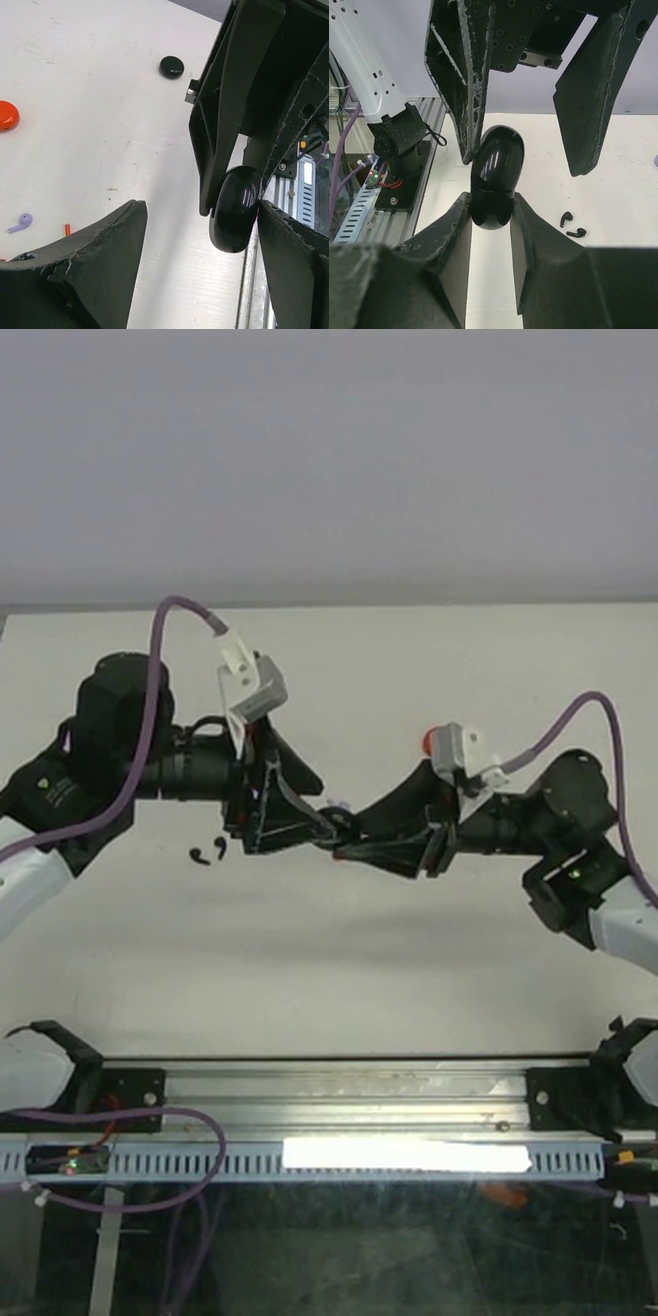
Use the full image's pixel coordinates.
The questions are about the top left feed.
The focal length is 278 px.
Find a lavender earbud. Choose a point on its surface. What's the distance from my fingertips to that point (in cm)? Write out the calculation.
Where the fingertips would meet: pixel (200, 205), depth ≈ 14.9 cm
Lavender earbud: pixel (22, 224), depth ≈ 37.4 cm
Ahead = object depth - fingertip depth = 37.4 - 14.9 = 22.5 cm
Right of the fingertips ≈ -24.2 cm
Down from the fingertips ≈ 5.4 cm
Distance = √(ahead² + right² + down²) = √(22.5² + (-24.2)² + 5.4²) = 33.5 cm
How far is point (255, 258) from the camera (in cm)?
45.7
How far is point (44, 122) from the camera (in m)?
0.443
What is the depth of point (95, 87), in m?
0.496
